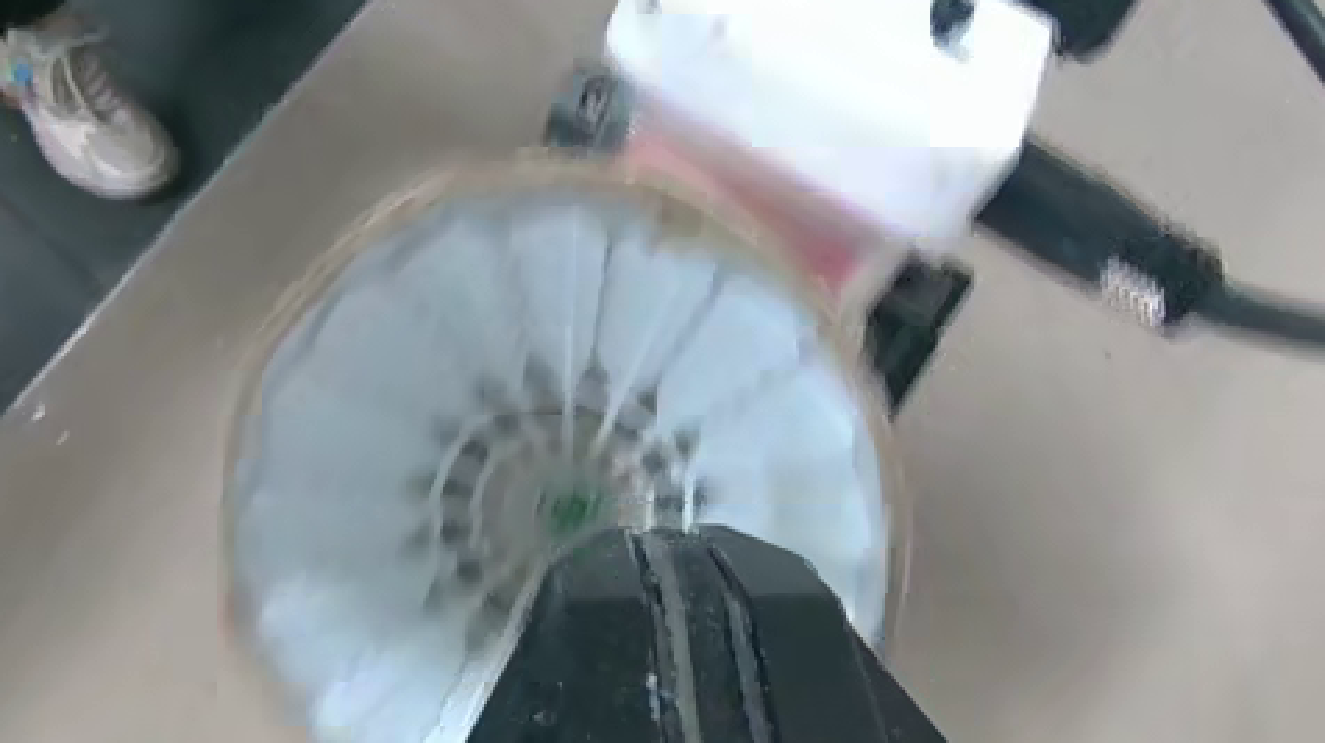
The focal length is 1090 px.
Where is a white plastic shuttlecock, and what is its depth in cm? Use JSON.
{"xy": [546, 360], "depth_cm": 11.7}
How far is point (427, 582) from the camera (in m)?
0.121
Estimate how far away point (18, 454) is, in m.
0.228
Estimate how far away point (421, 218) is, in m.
0.104
